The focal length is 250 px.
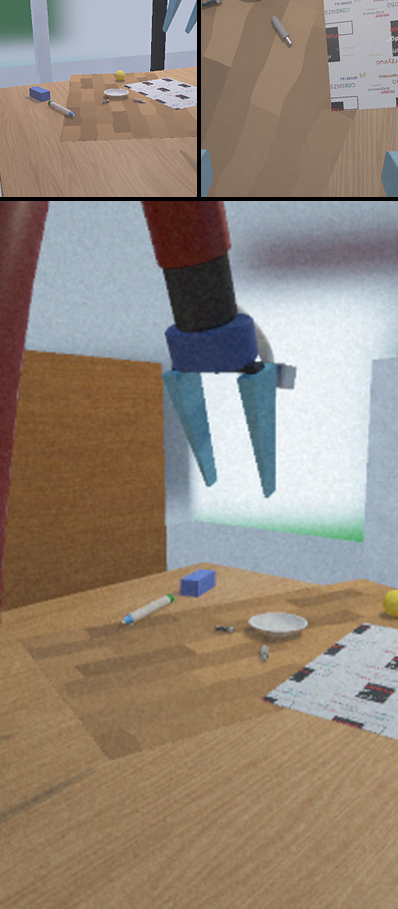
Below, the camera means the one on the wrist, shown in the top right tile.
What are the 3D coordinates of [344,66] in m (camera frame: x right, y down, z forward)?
(0.056, -0.040, 0.309)

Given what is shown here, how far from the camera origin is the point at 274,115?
0.318m

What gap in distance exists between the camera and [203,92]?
0.326m

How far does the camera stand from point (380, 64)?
305 millimetres

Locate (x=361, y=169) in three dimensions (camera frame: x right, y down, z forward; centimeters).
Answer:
(7.7, 8.8, 31.0)

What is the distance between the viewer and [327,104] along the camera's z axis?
0.312m

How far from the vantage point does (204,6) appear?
12.57 inches

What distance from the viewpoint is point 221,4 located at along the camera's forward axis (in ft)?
1.055

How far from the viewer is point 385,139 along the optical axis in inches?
12.06

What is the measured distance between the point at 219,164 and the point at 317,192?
135 millimetres

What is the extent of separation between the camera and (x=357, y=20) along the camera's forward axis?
30.6 centimetres

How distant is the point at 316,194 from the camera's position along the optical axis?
0.315 metres

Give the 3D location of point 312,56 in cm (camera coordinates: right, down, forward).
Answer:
(1.7, -5.4, 31.2)
